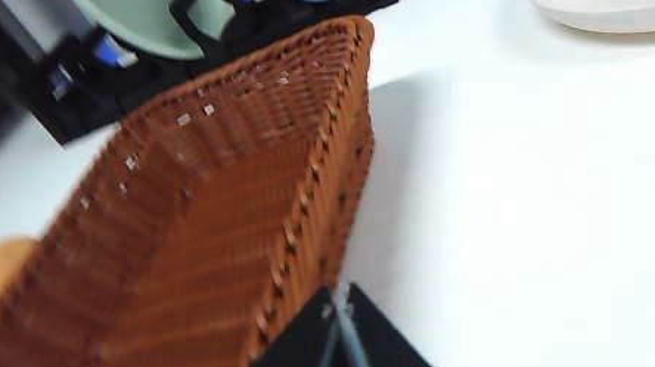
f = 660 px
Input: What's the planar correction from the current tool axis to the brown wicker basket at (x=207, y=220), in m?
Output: 0.082 m to the left, 0.103 m down
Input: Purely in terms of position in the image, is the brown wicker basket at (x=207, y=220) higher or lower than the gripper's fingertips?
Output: higher
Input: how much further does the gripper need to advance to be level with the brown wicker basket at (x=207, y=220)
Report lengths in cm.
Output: about 27.0 cm
